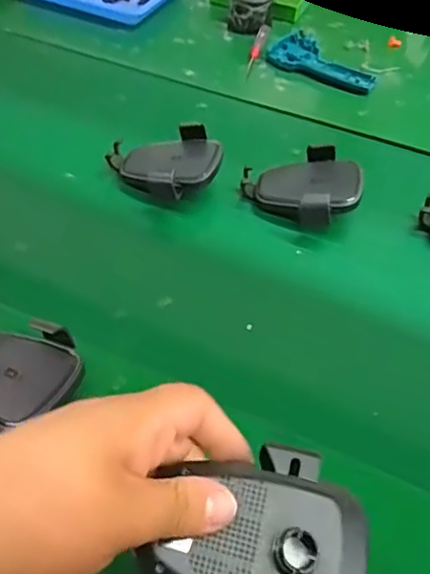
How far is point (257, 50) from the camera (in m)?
0.742
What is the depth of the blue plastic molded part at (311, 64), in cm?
74.9
